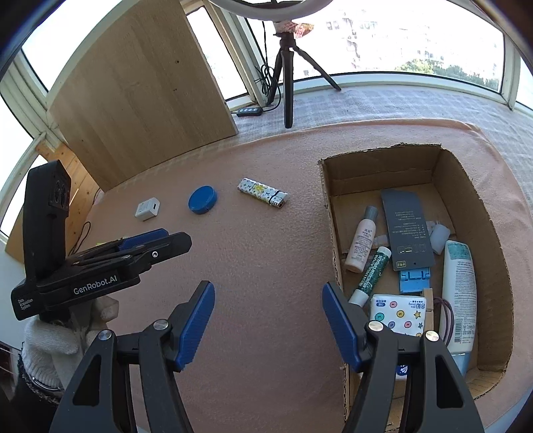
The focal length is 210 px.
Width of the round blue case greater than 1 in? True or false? True
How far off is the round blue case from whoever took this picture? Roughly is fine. About 12 in from the camera.
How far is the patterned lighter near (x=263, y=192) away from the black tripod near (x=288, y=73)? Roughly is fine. Around 9 in, point to point.
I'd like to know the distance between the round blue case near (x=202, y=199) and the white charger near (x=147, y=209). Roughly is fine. It comes to 5 in.
